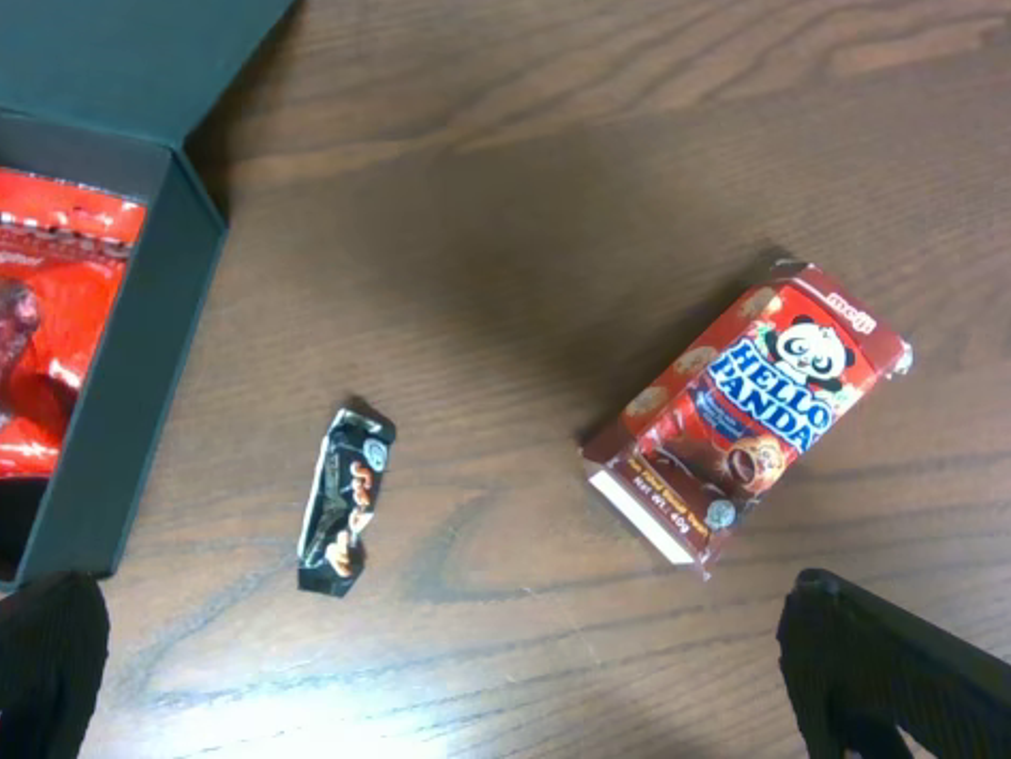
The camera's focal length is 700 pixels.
object length the dark wrapper at (353, 456) (cm) = 8.2
